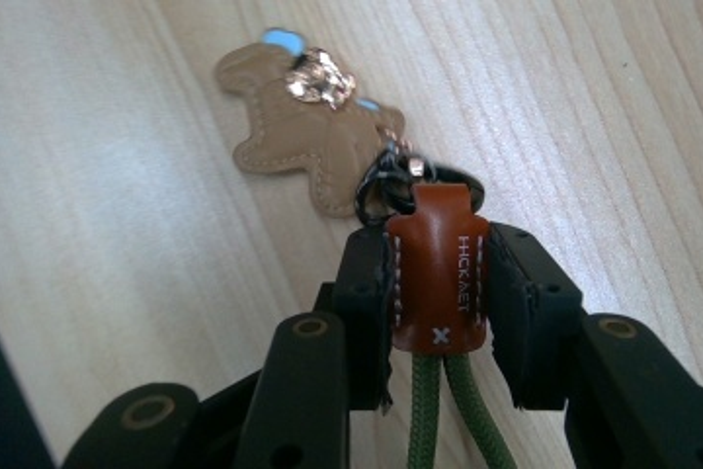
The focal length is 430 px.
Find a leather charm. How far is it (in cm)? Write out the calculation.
Pixel: (438, 239)
Endpoints: (437, 184), (437, 352)
Span in pixels = 352 - 184 = 168 px
Physical span ≈ 3.4 cm
Distance = focal length · physical span / span in pixels = 430 · 3.4 / 168 = 8.7 cm
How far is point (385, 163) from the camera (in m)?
0.113
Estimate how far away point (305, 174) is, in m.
0.125
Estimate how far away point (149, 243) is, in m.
0.127
